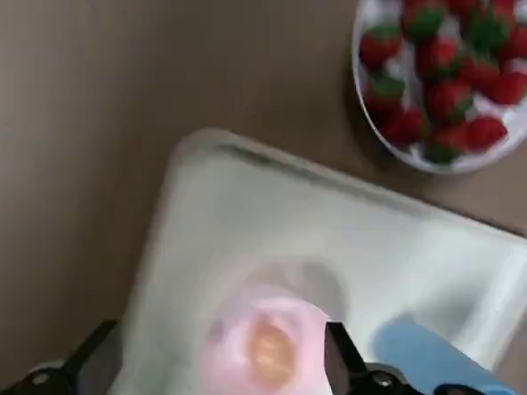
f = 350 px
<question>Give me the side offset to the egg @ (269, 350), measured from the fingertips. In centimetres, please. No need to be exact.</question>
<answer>right by 3</answer>
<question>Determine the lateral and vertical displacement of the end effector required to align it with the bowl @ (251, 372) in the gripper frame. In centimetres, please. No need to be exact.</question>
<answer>right by 1 / down by 11</answer>
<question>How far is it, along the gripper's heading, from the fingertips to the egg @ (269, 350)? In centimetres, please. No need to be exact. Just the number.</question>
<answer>14</answer>
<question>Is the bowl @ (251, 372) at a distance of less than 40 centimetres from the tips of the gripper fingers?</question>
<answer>Yes.</answer>
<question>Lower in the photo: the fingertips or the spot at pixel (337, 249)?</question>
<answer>The fingertips.</answer>
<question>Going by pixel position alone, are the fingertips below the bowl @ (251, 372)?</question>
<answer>No.</answer>
